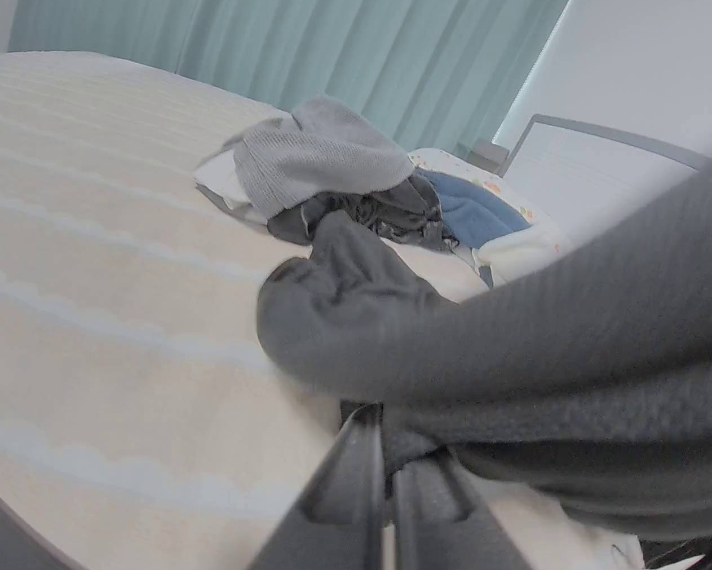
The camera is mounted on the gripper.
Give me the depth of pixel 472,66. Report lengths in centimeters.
About 117.0 cm.
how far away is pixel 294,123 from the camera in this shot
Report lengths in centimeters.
About 29.3 cm.
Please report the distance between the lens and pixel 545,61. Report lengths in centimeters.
About 102.0 cm.
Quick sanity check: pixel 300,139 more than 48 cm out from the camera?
No.
